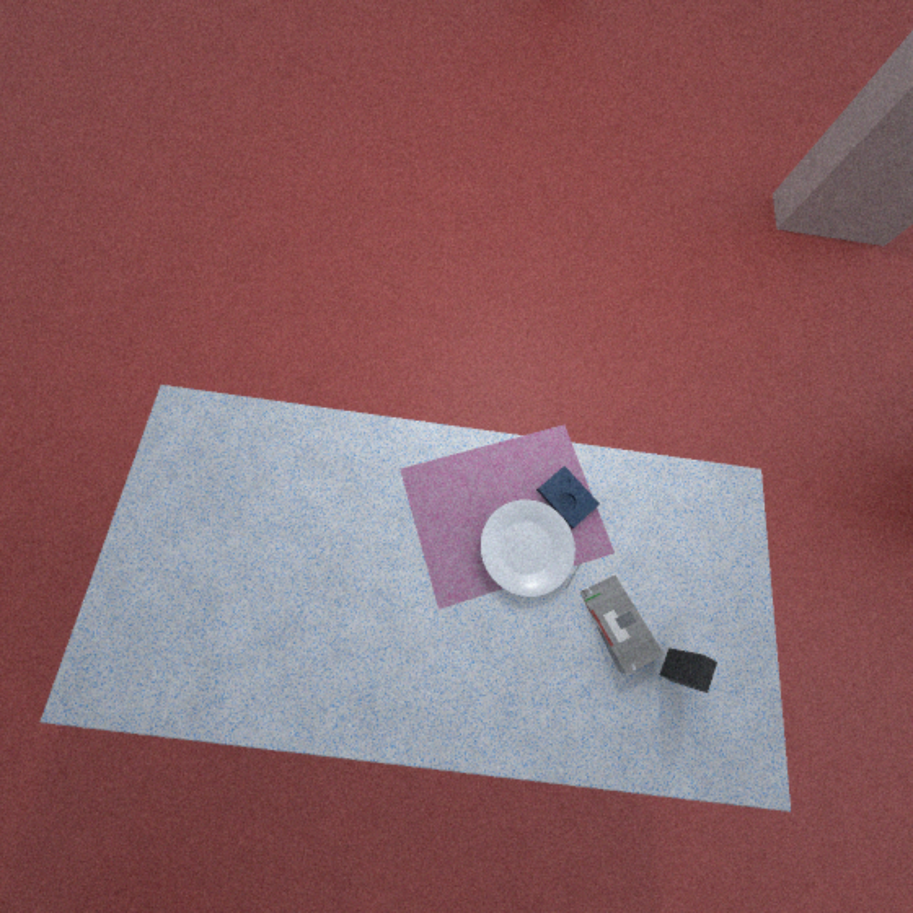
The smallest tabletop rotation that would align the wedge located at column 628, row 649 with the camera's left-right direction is 67°.
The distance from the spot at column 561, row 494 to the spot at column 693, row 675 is 340 mm.
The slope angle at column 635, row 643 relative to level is 13°.
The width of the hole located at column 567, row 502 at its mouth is 35 mm.
